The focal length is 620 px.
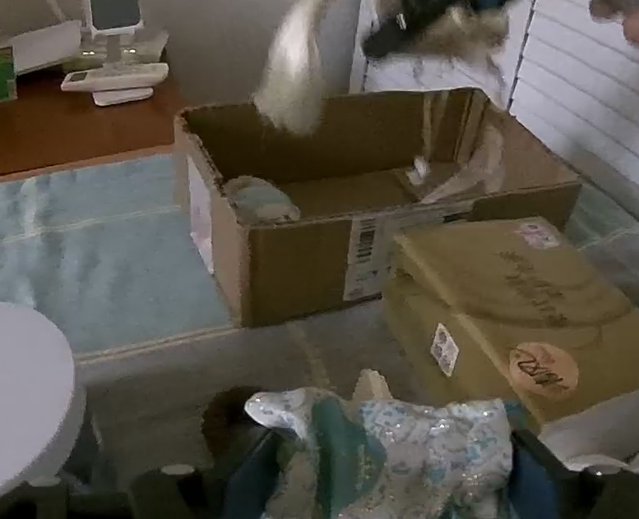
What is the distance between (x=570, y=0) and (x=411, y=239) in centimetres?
36.8

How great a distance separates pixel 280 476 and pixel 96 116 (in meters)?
0.642

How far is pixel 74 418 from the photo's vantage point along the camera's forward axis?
0.195m

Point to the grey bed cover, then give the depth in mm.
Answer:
[170,369], 301 mm

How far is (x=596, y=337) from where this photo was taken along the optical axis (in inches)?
9.70

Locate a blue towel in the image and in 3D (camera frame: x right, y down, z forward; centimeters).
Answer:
[47,254], at (-17.6, -0.5, 36.7)

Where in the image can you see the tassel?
[294,74]

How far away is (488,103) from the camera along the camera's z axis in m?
0.435

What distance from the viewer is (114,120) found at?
66.9 centimetres

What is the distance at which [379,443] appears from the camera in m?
0.126

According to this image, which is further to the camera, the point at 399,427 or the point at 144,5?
the point at 144,5

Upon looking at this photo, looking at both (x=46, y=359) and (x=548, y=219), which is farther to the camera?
(x=548, y=219)

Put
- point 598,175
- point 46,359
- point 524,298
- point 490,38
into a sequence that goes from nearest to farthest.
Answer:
point 46,359
point 524,298
point 490,38
point 598,175

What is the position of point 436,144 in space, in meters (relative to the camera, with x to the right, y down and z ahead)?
(0.090, -0.091, 0.466)

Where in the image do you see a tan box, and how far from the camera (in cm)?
[524,337], 24.4 cm

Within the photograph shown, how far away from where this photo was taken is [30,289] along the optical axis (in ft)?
1.112

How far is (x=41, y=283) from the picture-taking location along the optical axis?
34.5cm

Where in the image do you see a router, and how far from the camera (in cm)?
(30, 53), 76.0 cm

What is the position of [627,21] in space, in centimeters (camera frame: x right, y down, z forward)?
(13.9, -11.4, 24.4)

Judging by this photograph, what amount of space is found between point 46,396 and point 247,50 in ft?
2.978

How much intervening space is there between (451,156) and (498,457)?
1.255 feet

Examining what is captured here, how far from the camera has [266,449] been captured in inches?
4.80

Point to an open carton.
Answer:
[368, 205]
